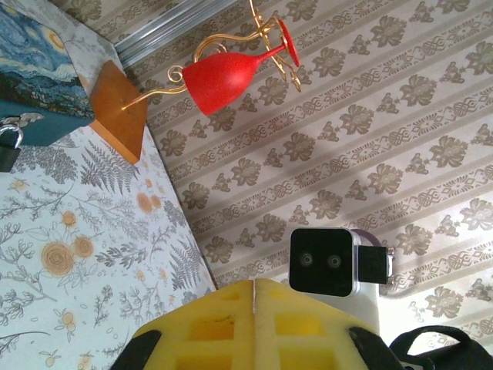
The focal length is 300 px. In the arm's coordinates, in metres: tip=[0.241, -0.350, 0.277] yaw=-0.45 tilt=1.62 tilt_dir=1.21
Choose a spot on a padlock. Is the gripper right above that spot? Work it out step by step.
Padlock: at (8, 148)
Spot straight below the gripper: left of the picture
Offset right in the picture ~ -0.116 m, after correcting for the viewing angle (in raw pixels, the point is right of the landing spot)
Offset up in the picture ~ 0.217 m
Picture right, in the arm's axes = (cos(yaw), sin(yaw)) = (cos(-0.45), sin(-0.45)) = (0.900, -0.435)
Picture up, in the arm's axes = (-sin(yaw), cos(yaw)) = (0.435, 0.900)
Move = offset right * picture right + offset up * picture up = -0.116 * (0.900, -0.435) + 0.217 * (0.435, 0.900) = (-0.010, 0.246) m
New position = tip + move = (0.241, -0.350) + (-0.010, 0.246) = (0.231, -0.104) m
Distance to move = sqrt((-0.010)**2 + 0.246**2) = 0.246 m
Lined up (within 0.02 m)? 0.246 >= 0.02, so no
